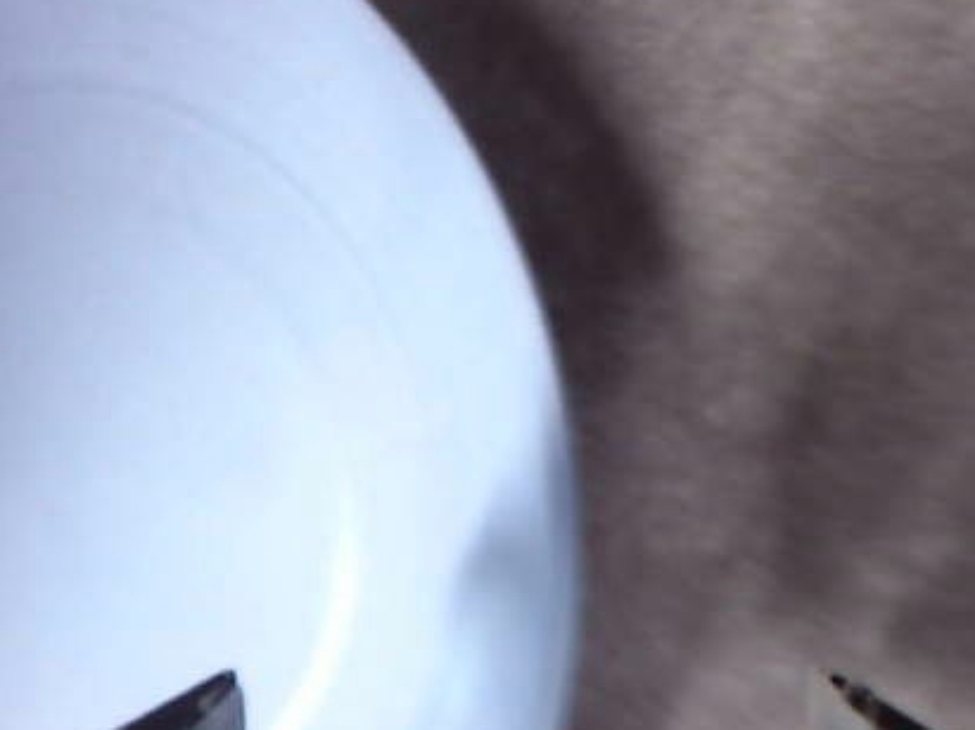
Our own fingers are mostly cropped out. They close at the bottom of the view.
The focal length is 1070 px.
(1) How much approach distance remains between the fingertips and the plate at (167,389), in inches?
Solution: 2.1 in
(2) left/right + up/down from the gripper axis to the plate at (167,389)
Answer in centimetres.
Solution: Left 6.1 cm, then up 2.5 cm
